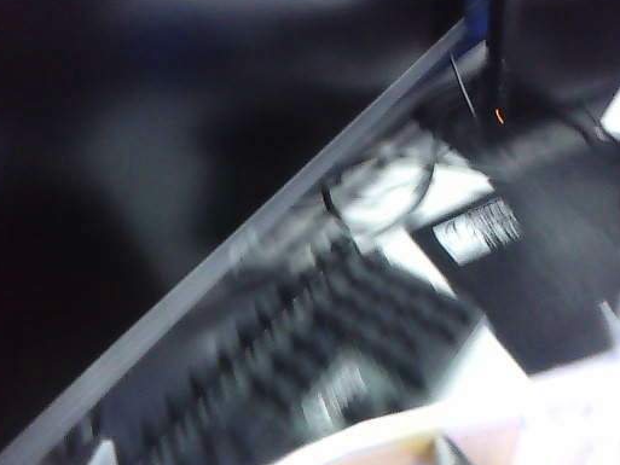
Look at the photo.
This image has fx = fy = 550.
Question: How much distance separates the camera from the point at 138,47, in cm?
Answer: 21.2 centimetres.

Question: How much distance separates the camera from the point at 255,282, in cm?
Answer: 39.8 centimetres.

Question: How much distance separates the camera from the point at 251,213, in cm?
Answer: 30.4 centimetres.

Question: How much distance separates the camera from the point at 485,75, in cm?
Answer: 51.0 centimetres.

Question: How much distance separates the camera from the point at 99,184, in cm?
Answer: 21.6 centimetres.

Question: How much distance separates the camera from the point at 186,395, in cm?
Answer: 34.1 centimetres.

